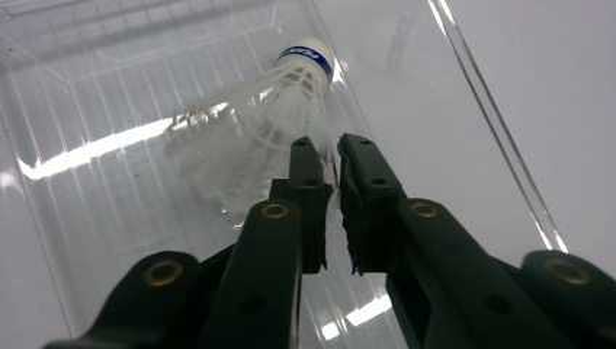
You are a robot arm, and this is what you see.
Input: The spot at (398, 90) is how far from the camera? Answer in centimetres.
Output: It's 17.0 centimetres away.
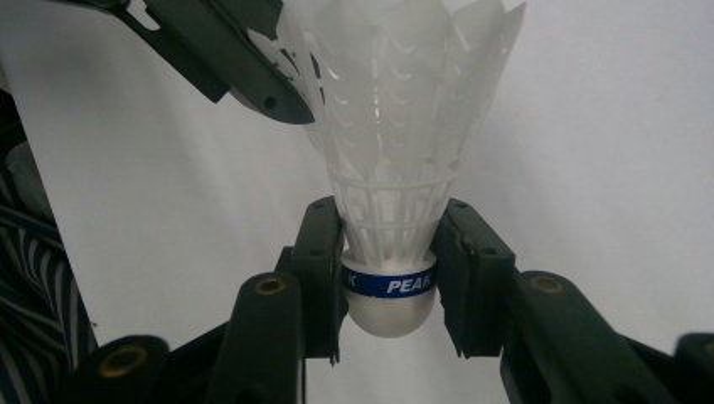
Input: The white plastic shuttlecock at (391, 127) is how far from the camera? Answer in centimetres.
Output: It's 7.9 centimetres away.
